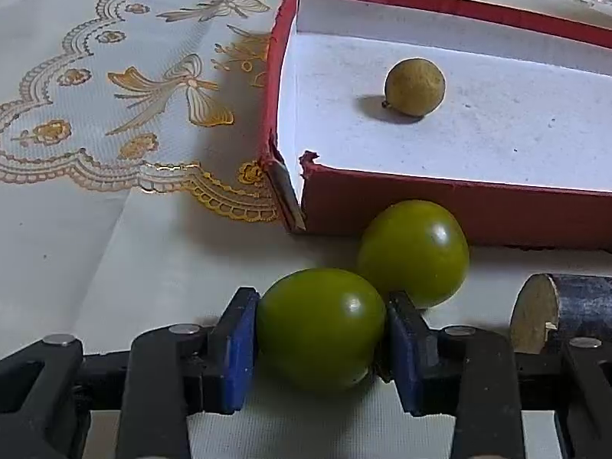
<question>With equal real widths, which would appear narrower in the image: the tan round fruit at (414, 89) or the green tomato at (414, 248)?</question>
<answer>the tan round fruit</answer>
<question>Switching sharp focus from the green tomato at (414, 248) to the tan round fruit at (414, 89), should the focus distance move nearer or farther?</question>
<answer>farther</answer>
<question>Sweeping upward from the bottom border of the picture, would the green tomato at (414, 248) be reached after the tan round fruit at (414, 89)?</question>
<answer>no</answer>
